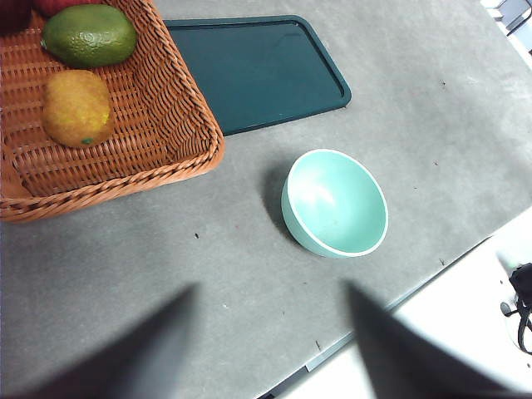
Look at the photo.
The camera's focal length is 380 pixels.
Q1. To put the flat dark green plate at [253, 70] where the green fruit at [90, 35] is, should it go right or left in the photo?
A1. left

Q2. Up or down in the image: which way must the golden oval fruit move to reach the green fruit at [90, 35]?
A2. up

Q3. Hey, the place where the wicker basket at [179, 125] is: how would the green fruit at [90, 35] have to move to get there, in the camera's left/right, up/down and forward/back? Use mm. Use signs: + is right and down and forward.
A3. 73, 75, 27

